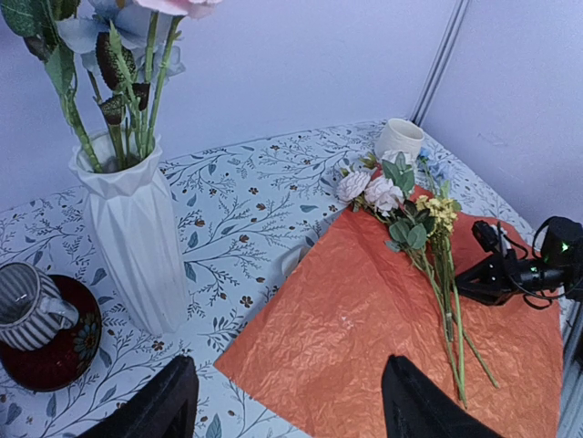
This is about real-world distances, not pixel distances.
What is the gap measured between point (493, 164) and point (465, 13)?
0.44 meters

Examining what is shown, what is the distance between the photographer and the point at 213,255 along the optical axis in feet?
1.42

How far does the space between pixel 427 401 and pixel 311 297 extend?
1.073 ft

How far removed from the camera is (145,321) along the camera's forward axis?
0.973 ft

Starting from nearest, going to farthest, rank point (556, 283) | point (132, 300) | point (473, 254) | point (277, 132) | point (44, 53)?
point (44, 53) → point (132, 300) → point (556, 283) → point (473, 254) → point (277, 132)

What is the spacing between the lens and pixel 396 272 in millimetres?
463

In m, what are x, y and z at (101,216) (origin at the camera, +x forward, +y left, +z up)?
(0.194, 0.133, -0.001)

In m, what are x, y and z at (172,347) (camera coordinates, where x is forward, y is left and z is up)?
(0.328, 0.138, -0.156)

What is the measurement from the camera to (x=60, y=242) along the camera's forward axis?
0.39 m

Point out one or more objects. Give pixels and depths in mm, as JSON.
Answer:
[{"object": "striped cup", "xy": [27, 306], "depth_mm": 251}, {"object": "red saucer", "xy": [55, 356], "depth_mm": 269}]

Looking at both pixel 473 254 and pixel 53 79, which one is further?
pixel 473 254

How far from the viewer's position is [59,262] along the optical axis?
14.32 inches

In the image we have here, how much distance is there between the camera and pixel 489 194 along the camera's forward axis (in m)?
0.69

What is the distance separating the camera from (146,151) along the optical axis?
0.630ft

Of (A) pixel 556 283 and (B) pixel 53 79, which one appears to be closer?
(B) pixel 53 79

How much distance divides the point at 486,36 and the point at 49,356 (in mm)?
1107

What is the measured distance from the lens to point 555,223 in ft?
1.14

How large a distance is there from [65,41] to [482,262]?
543mm
